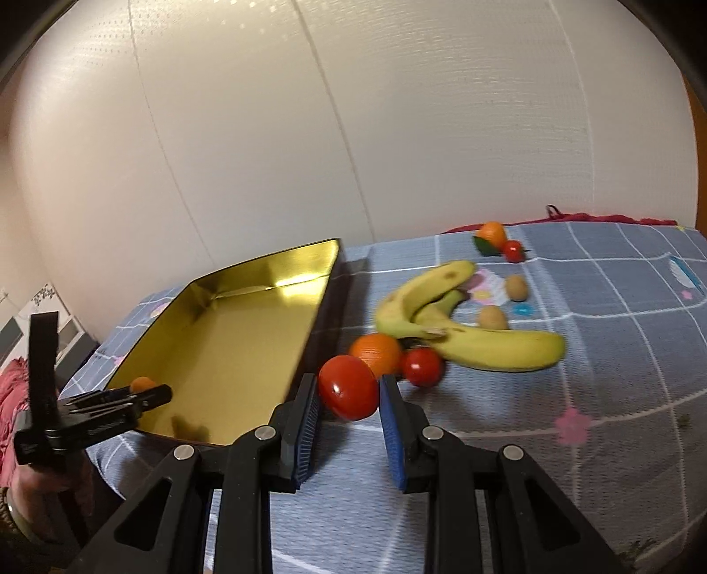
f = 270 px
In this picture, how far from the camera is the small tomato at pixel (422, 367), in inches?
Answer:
7.2 in.
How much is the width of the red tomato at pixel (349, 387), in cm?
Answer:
3.1 cm.
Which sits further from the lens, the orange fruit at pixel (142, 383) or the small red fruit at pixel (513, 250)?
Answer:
The small red fruit.
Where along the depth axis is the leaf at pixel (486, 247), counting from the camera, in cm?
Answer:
29.2 cm.
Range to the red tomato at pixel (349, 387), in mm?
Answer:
112 mm.
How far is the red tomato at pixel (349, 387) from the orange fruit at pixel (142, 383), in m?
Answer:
0.237 m.
